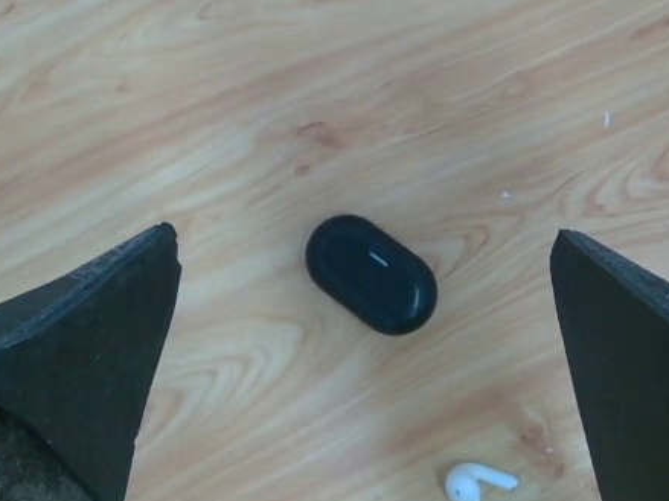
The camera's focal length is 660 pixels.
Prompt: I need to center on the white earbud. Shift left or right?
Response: right

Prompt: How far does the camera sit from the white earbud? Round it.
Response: approximately 11 inches

